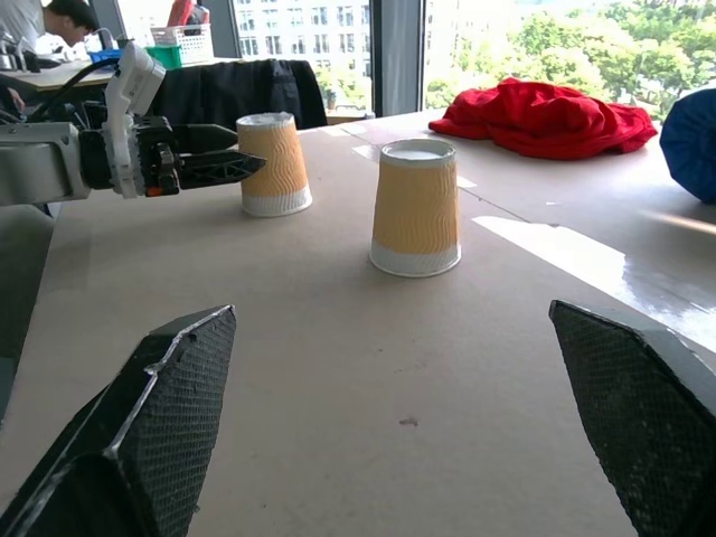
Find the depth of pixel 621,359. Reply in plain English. It's roughly 7.6 centimetres from the lens.
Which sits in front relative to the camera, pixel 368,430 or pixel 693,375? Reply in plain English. Pixel 693,375 is nearer.
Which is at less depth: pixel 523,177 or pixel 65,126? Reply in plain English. Pixel 65,126 is nearer.
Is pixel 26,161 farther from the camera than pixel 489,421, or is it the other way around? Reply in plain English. Pixel 26,161 is farther.
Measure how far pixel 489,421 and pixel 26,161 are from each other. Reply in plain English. Just about 35.1 centimetres.
